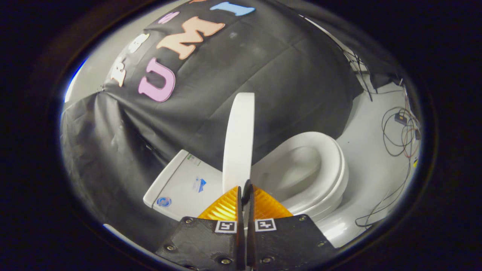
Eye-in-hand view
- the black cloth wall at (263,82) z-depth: 22.2 inches.
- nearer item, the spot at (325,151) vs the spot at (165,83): The spot at (325,151).
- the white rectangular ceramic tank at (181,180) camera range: 15.8 inches.
